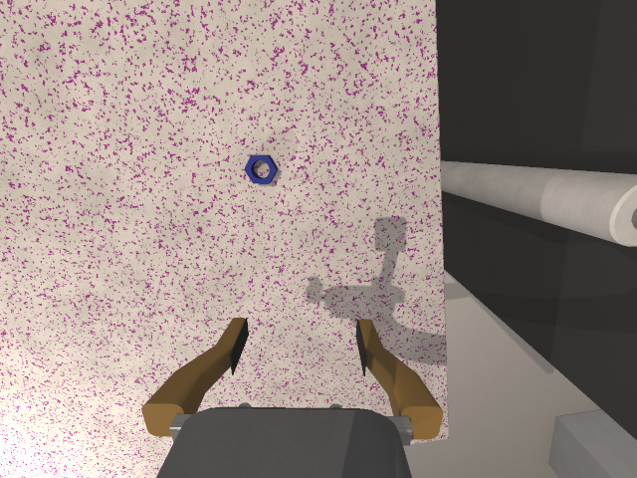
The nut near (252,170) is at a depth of 29.6 cm.
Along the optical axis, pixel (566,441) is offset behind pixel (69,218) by 108.2 cm.
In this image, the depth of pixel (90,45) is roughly 26.2 cm.
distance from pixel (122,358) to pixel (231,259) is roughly 24.8 cm
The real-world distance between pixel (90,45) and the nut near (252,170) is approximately 20.3 cm.
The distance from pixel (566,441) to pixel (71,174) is 233.2 cm.
